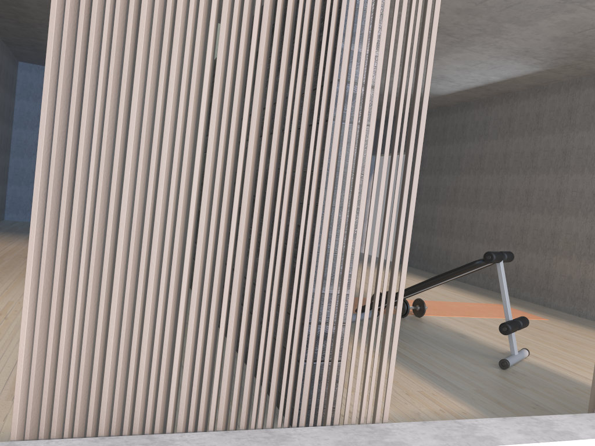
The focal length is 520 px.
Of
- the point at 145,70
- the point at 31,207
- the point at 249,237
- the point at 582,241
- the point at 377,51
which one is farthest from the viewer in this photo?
the point at 31,207

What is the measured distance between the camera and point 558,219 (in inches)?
244

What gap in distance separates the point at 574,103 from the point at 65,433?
6.49 metres

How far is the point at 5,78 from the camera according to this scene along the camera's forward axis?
8037 millimetres

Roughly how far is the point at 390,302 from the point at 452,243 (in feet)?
22.0

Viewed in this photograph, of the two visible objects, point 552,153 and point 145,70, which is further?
point 552,153

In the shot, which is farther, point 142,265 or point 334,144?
point 334,144

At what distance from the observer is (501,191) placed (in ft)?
23.5

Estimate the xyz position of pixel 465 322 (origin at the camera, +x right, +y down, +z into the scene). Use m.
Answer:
(1.55, 0.92, 4.77)

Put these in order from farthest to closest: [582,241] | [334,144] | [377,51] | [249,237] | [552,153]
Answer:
[552,153] > [582,241] > [249,237] > [377,51] > [334,144]

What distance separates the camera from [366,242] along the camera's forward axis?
1611 millimetres

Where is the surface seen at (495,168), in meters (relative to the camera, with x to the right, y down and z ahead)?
(2.81, -0.78, 7.29)

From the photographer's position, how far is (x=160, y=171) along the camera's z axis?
138cm

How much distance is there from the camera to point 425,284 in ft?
12.5

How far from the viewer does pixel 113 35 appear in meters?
1.32

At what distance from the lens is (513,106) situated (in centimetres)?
708

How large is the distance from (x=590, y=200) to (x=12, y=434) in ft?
20.0

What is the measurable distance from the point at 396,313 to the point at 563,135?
559 centimetres

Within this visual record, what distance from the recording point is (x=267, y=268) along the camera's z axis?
266 cm

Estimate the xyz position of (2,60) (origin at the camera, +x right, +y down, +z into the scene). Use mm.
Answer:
(-4400, -2427, 7673)

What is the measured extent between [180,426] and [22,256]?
15.9ft

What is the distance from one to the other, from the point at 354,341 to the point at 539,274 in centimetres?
555

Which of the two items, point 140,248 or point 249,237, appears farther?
point 249,237
